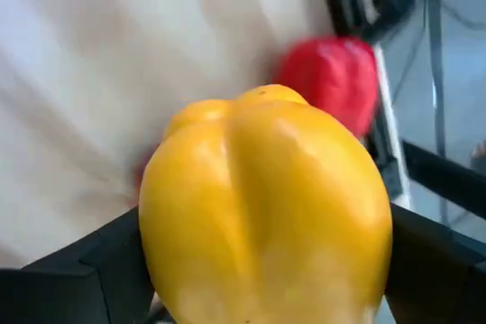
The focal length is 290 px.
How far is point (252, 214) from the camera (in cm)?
7.2
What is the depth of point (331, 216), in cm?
6.8
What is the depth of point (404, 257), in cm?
7.8
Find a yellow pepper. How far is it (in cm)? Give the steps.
Position in the image: (265, 211)
Edges: (140, 204), (389, 204)
Size in pixels = 389 - 140 = 249 px
Physical size: about 6.6 cm
Depth = focal length * physical size / size in pixels = 290 * 6.6 / 249 = 7.7 cm
